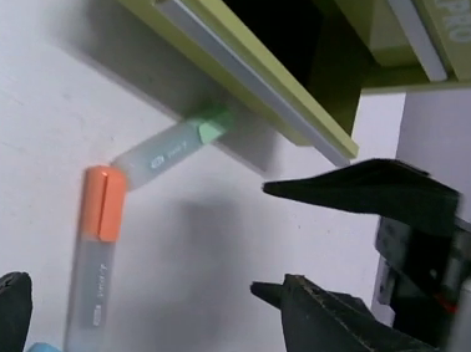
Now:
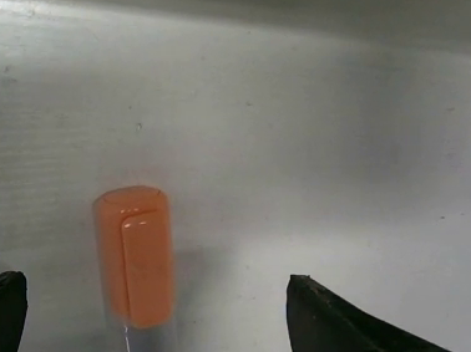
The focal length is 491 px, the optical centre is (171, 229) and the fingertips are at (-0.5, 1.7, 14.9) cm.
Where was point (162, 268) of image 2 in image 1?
[118, 214]
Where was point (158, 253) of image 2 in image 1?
[119, 203]
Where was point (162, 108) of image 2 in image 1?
[122, 134]
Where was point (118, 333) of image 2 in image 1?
[84, 249]
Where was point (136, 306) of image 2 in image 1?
[104, 224]
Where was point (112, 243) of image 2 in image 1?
[98, 188]
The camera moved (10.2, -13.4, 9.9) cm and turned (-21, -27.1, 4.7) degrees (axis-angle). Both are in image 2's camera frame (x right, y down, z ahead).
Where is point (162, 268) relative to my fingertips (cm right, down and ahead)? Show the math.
In image 1: (118, 214)
Lens distortion: small
With the camera's turn undone = (118, 214) rotated by (21, 27.1, -4.7) degrees = (358, 6)
Shift in y = 6 - 268 = -262 px
Pixels from centre = 6 - 229 = -223 px
Depth = (focal length × move down - pixels from centre × move ahead) / shift = (491 × (-13.4) - (-223) × 9.9) / (-262) = (-6579.4 - (-2207.7)) / (-262) = -4371.7 / (-262) = 16.7 cm
Right of the camera = (x - centre x) × depth / focal length = (162 - 171) × 16.7 / 491 = -0.3 cm
Down from the camera = (y - centre y) × depth / focal length = (268 - 229) × 16.7 / 491 = 1.3 cm
Offset = (right, down, depth) - fingertips = (-0.3, 1.3, 16.7) - (-0.5, 1.7, 14.9) = (0.2, -0.4, 1.8) cm
Would closing now pinch that exact spot? maybe
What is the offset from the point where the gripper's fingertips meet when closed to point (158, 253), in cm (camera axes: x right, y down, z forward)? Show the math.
In image 1: (119, 203)
Lens distortion: small
With the camera's turn undone = (119, 203) rotated by (21, 27.1, -4.7) degrees = (359, -8)
Shift in y = -8 - 253 = -261 px
Pixels from centre = -8 - 229 = -237 px
Depth = (focal length × move down - pixels from centre × move ahead) / shift = (491 × (-13.4) - (-237) × 9.9) / (-261) = (-6579.4 - (-2346.3)) / (-261) = -4233.1 / (-261) = 16.2 cm
Right of the camera = (x - centre x) × depth / focal length = (158 - 171) × 16.2 / 491 = -0.4 cm
Down from the camera = (y - centre y) × depth / focal length = (253 - 229) × 16.2 / 491 = 0.8 cm
Offset = (right, down, depth) - fingertips = (-0.4, 0.8, 16.2) - (-0.5, 1.7, 14.9) = (0.1, -0.9, 1.3) cm
Would closing now pinch that exact spot? maybe
